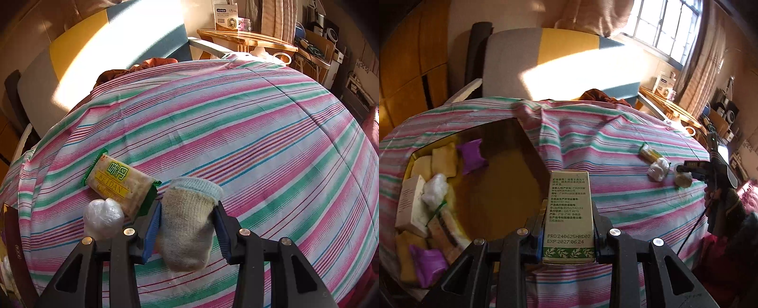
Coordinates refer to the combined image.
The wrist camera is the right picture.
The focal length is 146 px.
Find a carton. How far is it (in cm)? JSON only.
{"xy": [569, 213], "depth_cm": 9.4}
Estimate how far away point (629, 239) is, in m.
0.067
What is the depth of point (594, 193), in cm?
25.4
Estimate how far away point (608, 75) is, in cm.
83.4
